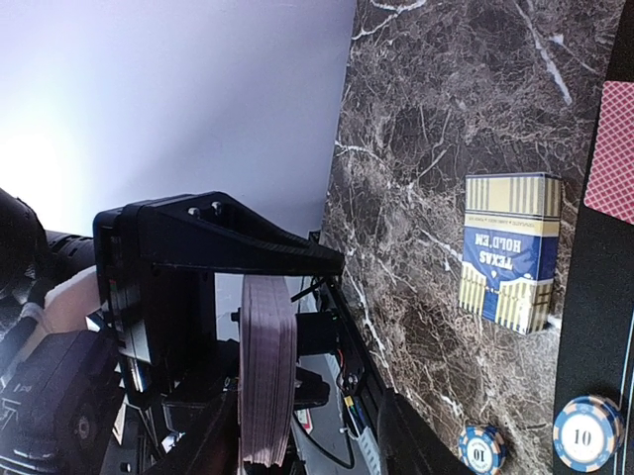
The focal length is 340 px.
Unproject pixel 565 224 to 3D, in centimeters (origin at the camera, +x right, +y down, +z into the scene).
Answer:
(14.3, -0.8, 15.2)

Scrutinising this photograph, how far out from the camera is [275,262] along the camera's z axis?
12.6cm

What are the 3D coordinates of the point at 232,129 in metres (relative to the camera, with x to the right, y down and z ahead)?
(-0.118, -0.170, 0.501)

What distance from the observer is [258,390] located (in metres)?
0.093

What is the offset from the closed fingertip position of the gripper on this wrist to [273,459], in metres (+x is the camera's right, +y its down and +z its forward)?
(-0.012, 0.026, 0.008)

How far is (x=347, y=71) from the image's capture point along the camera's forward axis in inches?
17.74

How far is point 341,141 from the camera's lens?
1.587 ft

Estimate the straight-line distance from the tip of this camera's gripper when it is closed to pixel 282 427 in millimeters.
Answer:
14

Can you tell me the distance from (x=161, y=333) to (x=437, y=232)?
0.225 meters

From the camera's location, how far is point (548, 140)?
15.8 centimetres

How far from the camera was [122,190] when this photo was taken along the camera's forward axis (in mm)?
504

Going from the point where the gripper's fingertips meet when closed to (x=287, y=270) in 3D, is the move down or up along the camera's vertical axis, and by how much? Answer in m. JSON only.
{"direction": "up", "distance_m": 0.040}

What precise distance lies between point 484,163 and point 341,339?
0.320 meters

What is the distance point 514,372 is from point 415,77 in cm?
26.7

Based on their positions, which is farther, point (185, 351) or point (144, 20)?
point (144, 20)

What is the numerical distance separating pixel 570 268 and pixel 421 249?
6.12 inches

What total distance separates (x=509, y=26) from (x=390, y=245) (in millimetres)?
241

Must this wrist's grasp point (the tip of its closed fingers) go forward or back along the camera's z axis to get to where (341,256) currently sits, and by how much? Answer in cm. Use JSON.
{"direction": "forward", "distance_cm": 4.4}

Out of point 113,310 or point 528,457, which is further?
point 528,457

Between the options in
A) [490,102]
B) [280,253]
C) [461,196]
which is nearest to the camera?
[280,253]

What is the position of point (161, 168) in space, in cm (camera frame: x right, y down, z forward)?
(-23.5, -11.2, 50.4)

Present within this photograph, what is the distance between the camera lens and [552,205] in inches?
5.94

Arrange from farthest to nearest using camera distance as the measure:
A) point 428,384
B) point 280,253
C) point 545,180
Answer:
point 428,384 > point 545,180 > point 280,253

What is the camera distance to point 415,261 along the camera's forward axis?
30.4cm

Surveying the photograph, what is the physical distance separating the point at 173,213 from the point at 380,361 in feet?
1.047

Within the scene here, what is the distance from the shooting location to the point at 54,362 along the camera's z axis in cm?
7.6

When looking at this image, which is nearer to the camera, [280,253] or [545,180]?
[280,253]
